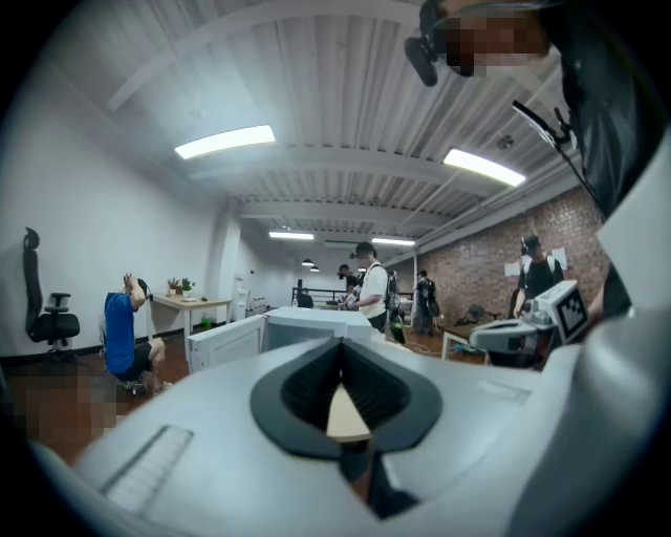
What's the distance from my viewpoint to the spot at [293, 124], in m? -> 1.475 m.
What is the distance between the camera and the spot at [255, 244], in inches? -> 175.8 in.
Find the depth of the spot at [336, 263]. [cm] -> 548.1 cm.
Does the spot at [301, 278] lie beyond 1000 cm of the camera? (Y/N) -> N.
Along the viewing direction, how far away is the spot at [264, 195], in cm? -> 305.7 cm.
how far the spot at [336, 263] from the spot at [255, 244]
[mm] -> 2702 mm.
